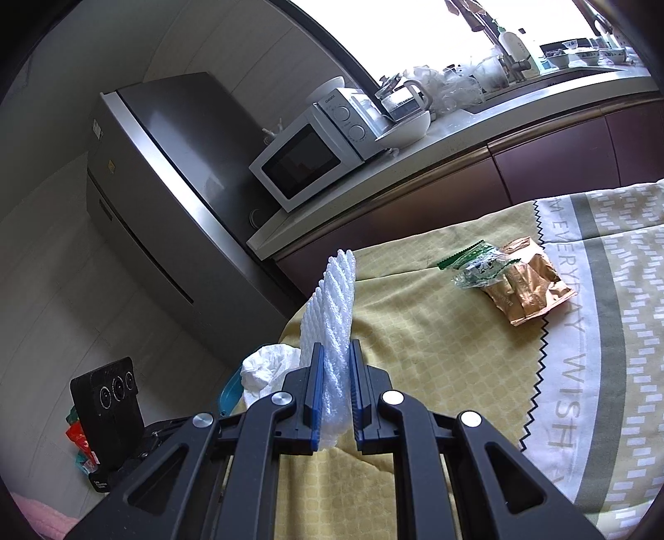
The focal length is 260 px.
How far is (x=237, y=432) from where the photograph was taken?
0.07 meters

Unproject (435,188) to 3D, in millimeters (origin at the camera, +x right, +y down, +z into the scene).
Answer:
(221, -218, 497)

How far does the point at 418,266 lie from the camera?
1.037 ft

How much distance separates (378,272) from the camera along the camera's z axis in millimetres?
371

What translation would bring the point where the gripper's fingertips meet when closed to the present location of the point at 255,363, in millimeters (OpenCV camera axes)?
(-70, 29, 79)

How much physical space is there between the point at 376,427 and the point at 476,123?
1.786 feet

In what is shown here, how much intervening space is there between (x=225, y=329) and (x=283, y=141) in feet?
2.85

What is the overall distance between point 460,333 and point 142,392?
1618 mm

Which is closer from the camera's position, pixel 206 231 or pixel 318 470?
pixel 318 470

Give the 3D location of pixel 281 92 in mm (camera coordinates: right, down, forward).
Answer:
(-243, -896, 893)

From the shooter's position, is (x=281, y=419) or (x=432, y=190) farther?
(x=432, y=190)

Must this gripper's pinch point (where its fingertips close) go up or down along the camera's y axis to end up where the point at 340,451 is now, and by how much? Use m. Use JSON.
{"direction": "down", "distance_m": 0.103}

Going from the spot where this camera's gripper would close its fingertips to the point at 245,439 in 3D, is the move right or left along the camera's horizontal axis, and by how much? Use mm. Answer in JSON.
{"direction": "left", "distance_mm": 25}

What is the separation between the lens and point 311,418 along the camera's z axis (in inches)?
2.86

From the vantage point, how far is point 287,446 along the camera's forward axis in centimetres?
6.6

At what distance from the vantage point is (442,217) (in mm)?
535

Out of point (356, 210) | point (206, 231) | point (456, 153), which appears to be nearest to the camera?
point (456, 153)

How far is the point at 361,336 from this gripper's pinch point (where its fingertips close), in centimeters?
15.5

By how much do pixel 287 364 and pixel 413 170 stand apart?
1.546 feet

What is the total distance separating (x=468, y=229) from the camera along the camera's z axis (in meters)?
0.29

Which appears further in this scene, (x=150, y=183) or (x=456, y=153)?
(x=150, y=183)

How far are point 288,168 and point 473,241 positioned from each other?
0.72 metres

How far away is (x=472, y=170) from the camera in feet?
1.43

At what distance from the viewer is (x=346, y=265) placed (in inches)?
6.22

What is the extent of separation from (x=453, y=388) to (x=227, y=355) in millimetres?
1463

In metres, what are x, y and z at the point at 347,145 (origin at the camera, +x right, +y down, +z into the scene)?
(0.039, -0.425, 0.673)

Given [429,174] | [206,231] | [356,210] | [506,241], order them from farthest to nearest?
[206,231] → [356,210] → [429,174] → [506,241]
